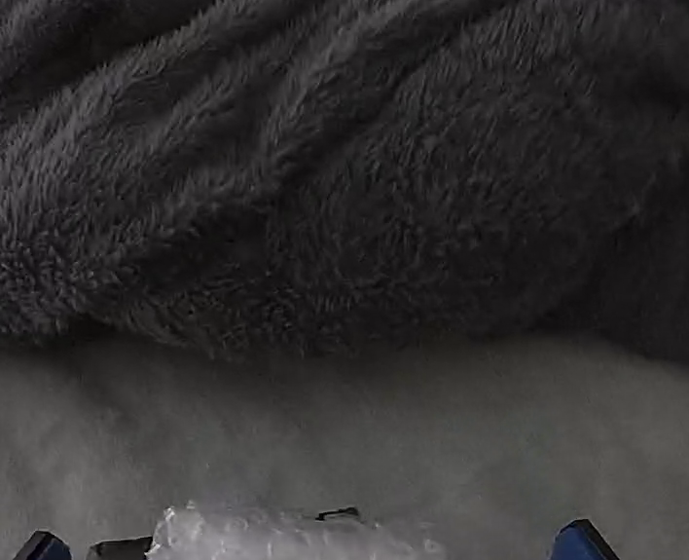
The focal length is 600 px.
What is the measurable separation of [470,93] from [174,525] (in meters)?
0.122

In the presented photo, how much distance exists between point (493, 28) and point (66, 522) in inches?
7.14

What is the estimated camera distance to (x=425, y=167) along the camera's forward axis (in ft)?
0.479

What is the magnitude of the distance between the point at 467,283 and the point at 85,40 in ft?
0.476

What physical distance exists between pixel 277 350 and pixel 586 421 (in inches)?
3.88

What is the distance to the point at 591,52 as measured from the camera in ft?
0.469

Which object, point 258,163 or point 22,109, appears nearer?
point 258,163

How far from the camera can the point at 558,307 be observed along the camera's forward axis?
0.183m

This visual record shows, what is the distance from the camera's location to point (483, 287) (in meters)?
0.158

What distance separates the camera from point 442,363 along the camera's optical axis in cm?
19.5

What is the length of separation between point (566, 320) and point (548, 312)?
0.015 m

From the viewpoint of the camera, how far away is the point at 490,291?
0.161 meters

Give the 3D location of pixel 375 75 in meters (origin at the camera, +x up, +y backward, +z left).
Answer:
(0.053, -0.149, -0.008)

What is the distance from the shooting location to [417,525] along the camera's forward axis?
0.490 ft

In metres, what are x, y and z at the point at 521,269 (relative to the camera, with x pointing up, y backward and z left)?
(0.004, -0.157, -0.048)

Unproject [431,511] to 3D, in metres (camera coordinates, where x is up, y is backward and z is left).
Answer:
(-0.062, -0.153, -0.024)

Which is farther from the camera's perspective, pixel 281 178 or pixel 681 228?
pixel 681 228

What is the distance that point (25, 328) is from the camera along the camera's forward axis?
156mm

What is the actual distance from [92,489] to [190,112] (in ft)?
0.367

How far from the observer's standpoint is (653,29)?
5.68 inches

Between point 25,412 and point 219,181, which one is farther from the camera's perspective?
point 25,412
